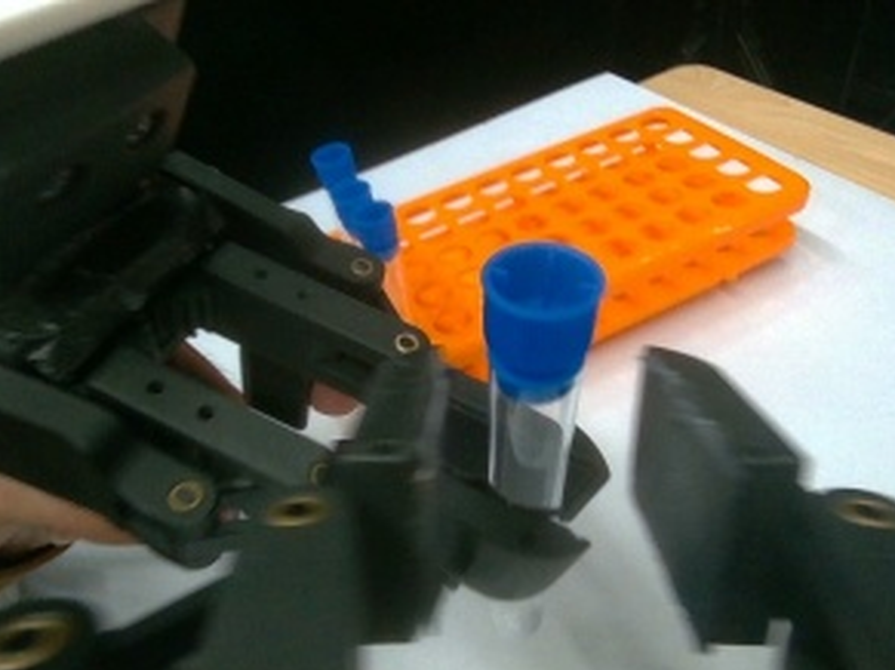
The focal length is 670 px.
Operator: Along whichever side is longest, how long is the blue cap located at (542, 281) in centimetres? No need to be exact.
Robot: Measured end to end, the blue cap located at (542, 281) is approximately 2cm.
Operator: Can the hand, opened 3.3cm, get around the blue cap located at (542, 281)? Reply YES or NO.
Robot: YES.
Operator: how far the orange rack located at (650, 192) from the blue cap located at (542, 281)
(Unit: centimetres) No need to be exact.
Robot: Straight-line distance, the orange rack located at (650, 192) to the blue cap located at (542, 281): 29cm.
